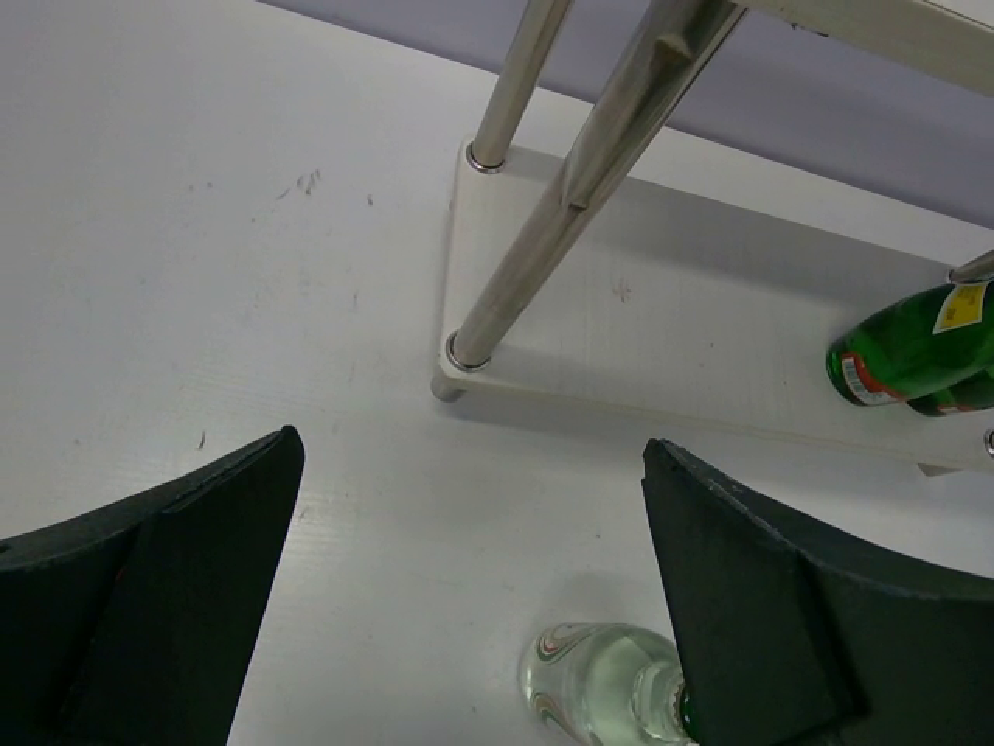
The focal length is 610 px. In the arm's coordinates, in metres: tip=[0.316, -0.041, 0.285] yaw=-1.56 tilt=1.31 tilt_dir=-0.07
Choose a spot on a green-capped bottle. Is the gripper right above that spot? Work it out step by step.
Green-capped bottle: pixel (929, 341)
Spot straight below the gripper: (358, 565)
Error right in the picture ≈ 0.344 m
Error up in the picture ≈ 0.142 m
Picture right, in the arm's axes = (cos(yaw), sin(yaw)) = (cos(-1.56), sin(-1.56)) = (0.011, -1.000)
Picture up, in the arm's axes = (-sin(yaw), cos(yaw)) = (1.000, 0.011)
Move = error right * picture right + error up * picture up = 0.344 * (0.011, -1.000) + 0.142 * (1.000, 0.011) = (0.146, -0.342) m
Target = tip + move = (0.316, -0.041) + (0.146, -0.342) = (0.462, -0.383) m
Distance to move = sqrt(0.146^2 + (-0.342)^2) = 0.372 m
Lined up (within 0.02 m)? 0.372 >= 0.02, so no
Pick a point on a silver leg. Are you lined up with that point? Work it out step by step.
Silver leg: pixel (491, 154)
Spot straight below the gripper: (358, 565)
Error right in the picture ≈ 0.057 m
Error up in the picture ≈ 0.278 m
Picture right, in the arm's axes = (cos(yaw), sin(yaw)) = (cos(-1.56), sin(-1.56)) = (0.011, -1.000)
Picture up, in the arm's axes = (-sin(yaw), cos(yaw)) = (1.000, 0.011)
Move = error right * picture right + error up * picture up = 0.057 * (0.011, -1.000) + 0.278 * (1.000, 0.011) = (0.279, -0.054) m
Target = tip + move = (0.316, -0.041) + (0.279, -0.054) = (0.595, -0.095) m
Distance to move = sqrt(0.279^2 + (-0.054)^2) = 0.284 m
Lined up (within 0.02 m)? 0.284 >= 0.02, so no
